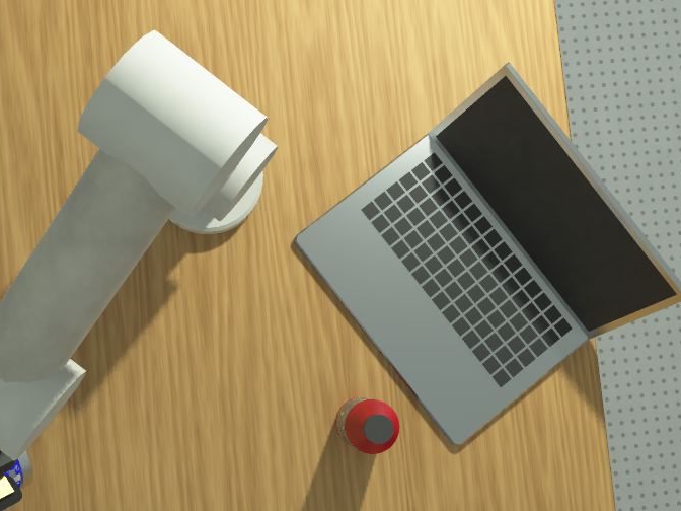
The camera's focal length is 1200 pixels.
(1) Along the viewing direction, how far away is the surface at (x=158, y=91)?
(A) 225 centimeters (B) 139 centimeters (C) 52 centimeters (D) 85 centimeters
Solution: (D)
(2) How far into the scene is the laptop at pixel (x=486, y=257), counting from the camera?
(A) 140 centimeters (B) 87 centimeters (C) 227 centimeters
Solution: (A)
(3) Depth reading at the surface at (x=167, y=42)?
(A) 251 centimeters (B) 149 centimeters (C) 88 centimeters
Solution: (C)
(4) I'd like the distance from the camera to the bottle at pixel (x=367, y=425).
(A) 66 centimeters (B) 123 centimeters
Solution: (B)
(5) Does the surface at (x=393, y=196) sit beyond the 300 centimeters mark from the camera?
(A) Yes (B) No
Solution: (B)
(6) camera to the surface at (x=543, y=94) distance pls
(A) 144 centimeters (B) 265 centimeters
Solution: (A)
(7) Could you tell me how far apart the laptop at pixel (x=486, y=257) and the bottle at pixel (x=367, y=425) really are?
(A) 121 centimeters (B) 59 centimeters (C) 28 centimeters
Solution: (C)
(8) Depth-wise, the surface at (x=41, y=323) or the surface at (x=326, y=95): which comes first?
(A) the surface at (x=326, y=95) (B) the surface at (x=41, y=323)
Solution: (B)
